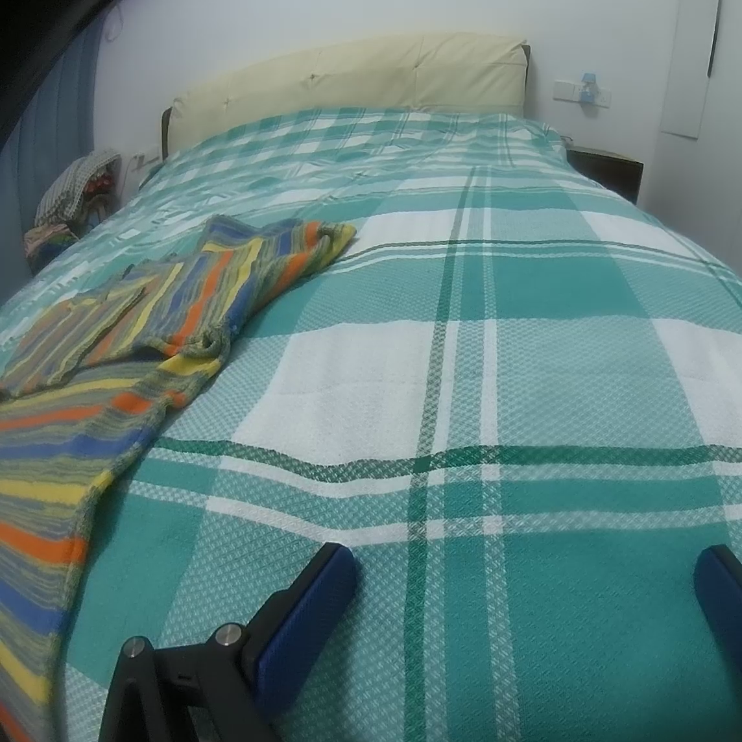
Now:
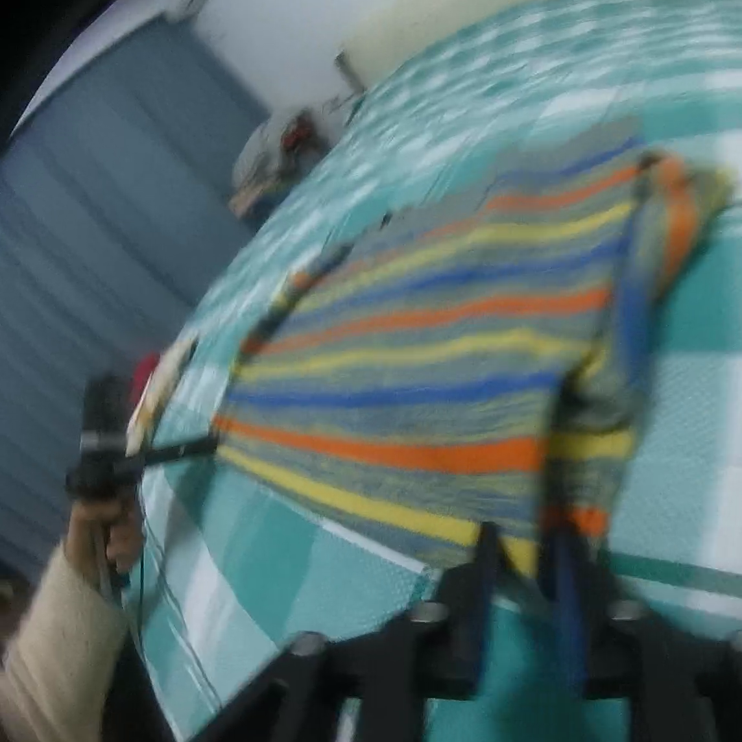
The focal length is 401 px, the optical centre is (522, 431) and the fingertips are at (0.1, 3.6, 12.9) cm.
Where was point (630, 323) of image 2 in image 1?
[232, 313]
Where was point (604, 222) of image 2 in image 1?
[246, 266]
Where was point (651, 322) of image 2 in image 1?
[246, 319]
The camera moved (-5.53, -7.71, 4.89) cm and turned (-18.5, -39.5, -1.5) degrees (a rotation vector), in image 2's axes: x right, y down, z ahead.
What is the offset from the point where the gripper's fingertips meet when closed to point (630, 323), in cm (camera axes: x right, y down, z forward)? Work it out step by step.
In image 1: (232, 313)
Lens distortion: too large to triangulate
Estimated depth ≈ 13.2 cm
Right of the camera ≈ 3.7 cm
Down from the camera ≈ -3.7 cm
From the fingertips = (right, down, depth) - fingertips = (3.7, -3.7, 13.2) - (0.1, 3.6, 12.9) = (3.6, -7.3, 0.3) cm
If I closed now, would that point be between the fingertips? no
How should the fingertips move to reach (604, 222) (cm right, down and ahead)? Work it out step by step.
In image 1: (246, 266)
Lens distortion: too large to triangulate
Estimated depth ≈ 16.0 cm
Right of the camera ≈ 3.6 cm
Down from the camera ≈ -9.4 cm
From the fingertips = (right, down, depth) - fingertips = (3.6, -9.4, 16.0) - (0.1, 3.6, 12.9) = (3.5, -13.0, 3.1) cm
If I closed now, would that point be between the fingertips? no
